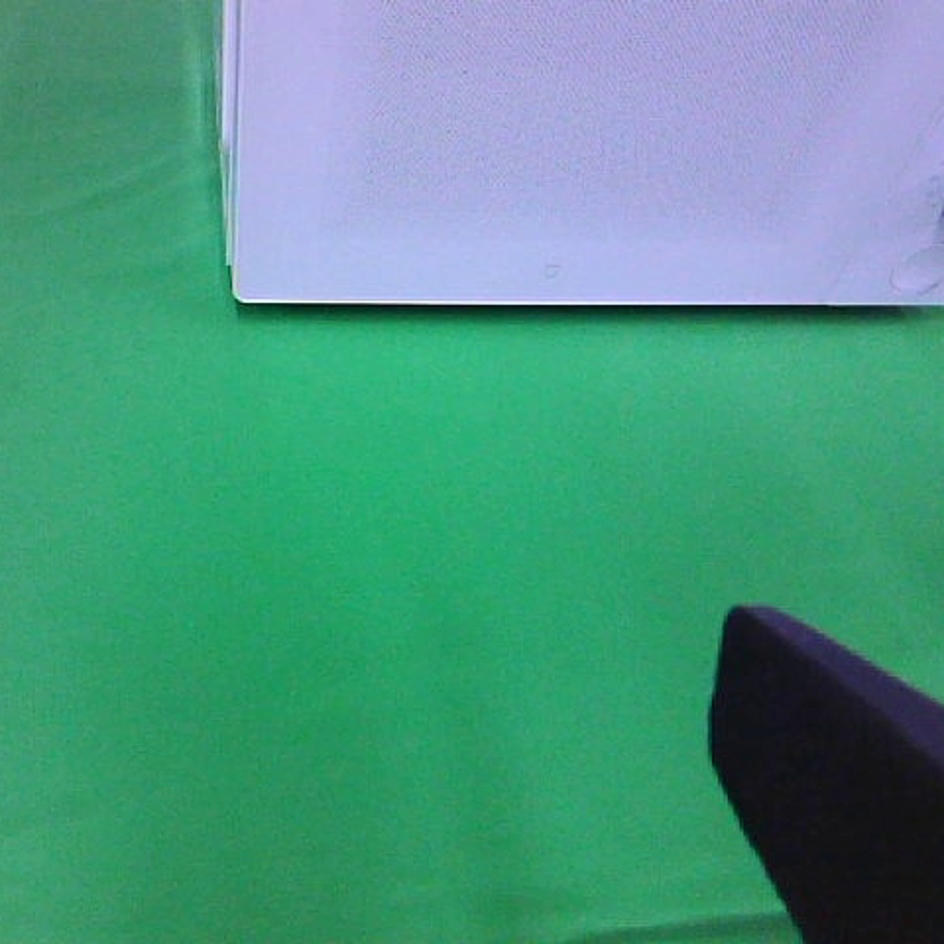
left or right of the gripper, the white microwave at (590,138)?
Right.
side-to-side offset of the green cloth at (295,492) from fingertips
1.1 cm to the left.
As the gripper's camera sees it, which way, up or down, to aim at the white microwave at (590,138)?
Up.
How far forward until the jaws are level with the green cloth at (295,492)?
Roughly 30.0 cm.
